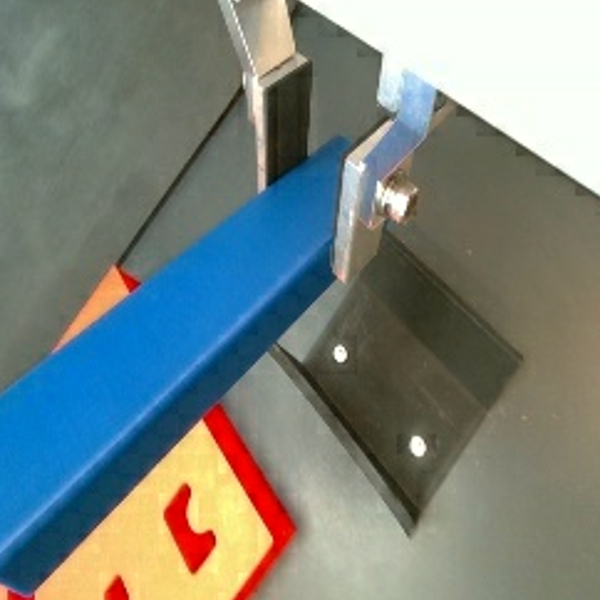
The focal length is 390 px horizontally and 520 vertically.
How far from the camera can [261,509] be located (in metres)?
0.27

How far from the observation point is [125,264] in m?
0.41

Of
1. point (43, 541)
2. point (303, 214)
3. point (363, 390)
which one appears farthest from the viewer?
point (363, 390)

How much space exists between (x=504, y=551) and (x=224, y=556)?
184mm

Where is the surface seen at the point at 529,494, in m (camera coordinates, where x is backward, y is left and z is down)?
(-0.258, -0.151, 0.096)

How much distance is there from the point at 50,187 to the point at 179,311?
32.9cm

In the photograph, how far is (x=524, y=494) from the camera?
25.9 centimetres

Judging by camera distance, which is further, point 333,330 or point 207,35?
point 207,35

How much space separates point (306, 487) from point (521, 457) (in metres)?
0.15

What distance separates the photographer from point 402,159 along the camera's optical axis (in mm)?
116

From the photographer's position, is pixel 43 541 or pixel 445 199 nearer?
pixel 43 541

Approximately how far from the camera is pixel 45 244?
37.9 cm

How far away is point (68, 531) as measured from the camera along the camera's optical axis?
0.10 m

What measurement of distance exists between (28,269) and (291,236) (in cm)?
35.6

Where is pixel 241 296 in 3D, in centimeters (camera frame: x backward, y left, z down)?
(-13.0, 2.0, -0.1)

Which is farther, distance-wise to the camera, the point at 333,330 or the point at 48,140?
the point at 48,140

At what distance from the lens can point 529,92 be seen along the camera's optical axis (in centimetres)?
6.2

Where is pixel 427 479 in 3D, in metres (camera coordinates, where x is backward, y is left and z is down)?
(-0.271, -0.089, 0.094)

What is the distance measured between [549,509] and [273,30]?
0.27m

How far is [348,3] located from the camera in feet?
0.26

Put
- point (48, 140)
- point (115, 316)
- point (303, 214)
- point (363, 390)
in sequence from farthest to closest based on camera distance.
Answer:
point (48, 140), point (363, 390), point (303, 214), point (115, 316)

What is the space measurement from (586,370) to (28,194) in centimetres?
47.9

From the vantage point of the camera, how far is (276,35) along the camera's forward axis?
13.5 cm
